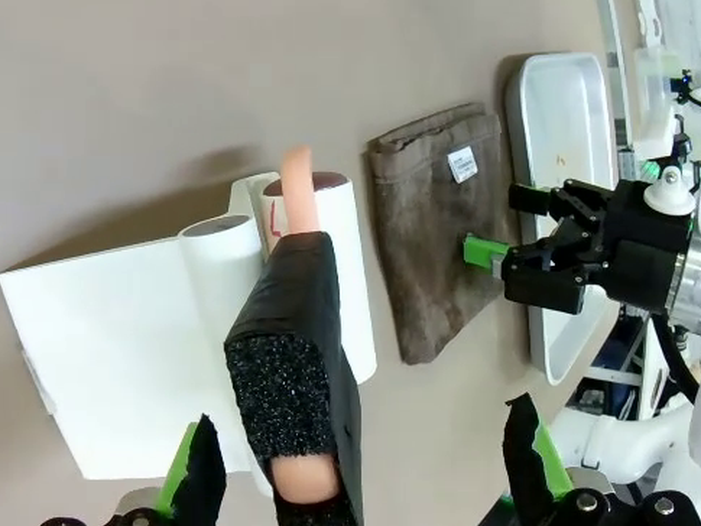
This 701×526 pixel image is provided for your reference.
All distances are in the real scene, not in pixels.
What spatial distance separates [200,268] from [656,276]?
314 mm

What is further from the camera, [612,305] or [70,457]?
[612,305]

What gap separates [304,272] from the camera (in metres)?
0.142

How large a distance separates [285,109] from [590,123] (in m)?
0.538

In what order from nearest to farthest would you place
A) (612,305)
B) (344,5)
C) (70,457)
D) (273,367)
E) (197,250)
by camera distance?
(273,367), (197,250), (70,457), (344,5), (612,305)

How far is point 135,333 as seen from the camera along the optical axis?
182mm

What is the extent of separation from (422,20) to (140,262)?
297 millimetres

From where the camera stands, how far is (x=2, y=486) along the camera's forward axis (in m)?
0.179

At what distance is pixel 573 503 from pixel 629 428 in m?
0.847

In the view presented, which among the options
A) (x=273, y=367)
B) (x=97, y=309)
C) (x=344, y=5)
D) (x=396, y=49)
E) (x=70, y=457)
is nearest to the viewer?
(x=273, y=367)

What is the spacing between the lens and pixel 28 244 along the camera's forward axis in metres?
0.186

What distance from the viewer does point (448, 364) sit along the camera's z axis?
0.432 metres

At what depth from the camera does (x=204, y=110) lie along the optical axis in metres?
0.243

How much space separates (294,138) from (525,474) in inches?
8.86

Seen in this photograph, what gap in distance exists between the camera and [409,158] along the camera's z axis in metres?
0.346

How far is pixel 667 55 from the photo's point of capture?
1.558 m

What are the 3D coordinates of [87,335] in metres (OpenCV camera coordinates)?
(-0.100, 0.028, 0.183)

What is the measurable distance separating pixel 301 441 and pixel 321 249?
69 mm

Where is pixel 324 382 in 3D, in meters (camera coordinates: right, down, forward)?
(-0.005, 0.025, 0.109)

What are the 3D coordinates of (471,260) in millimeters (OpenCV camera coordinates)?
(96, -2, 408)

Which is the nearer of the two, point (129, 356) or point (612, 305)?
point (129, 356)

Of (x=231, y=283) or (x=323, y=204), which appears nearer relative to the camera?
(x=231, y=283)

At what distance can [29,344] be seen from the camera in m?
0.185
